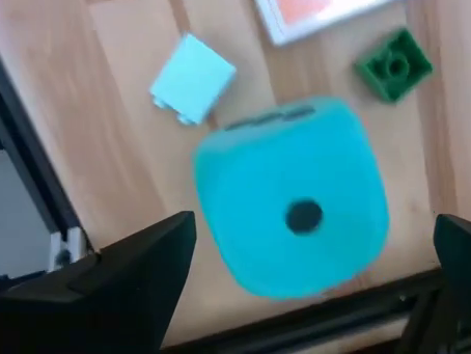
**Question:** Distance, please: fingertips to the cyan die at pixel 291,192.
**Answer:** 0.034 m

**Question:** gripper cam: up or down to line up with the green brick at pixel 394,65?
**Answer:** up

**Question:** In gripper-forward terms, how far away is the green brick at pixel 394,65 from the tips?
**Answer:** 0.111 m

**Question:** Should the TCP slide left or right to align with the green brick at pixel 394,65?
**Answer:** right

**Question:** With 0.047 m more along my pointing direction, would I still be short of the pink-backed card at pixel 337,1? Yes or no?
**Answer:** yes

**Question:** Shift the hand to face the pink-backed card at pixel 337,1: how much over and up or down?
**Answer:** right: 0.017 m, up: 0.076 m

